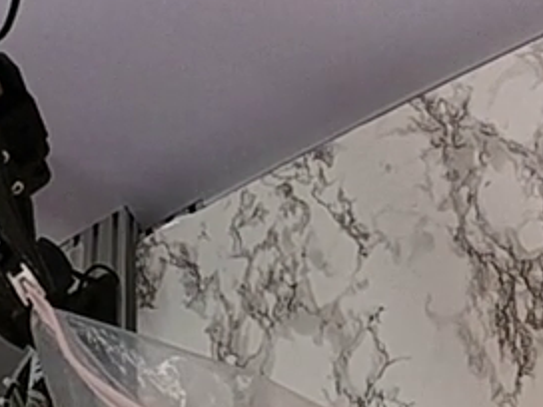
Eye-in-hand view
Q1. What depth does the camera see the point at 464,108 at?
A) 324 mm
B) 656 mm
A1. B)

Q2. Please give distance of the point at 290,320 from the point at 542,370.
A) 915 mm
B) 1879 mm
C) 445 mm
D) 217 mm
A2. D)

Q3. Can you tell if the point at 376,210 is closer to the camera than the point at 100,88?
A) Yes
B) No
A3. A)

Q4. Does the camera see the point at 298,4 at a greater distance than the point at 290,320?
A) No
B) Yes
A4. B)

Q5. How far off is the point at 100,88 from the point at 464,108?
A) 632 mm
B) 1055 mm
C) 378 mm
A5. C)

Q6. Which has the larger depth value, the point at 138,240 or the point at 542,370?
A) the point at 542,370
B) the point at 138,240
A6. B)

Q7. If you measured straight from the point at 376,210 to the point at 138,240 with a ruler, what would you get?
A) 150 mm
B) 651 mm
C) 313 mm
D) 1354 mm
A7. C)

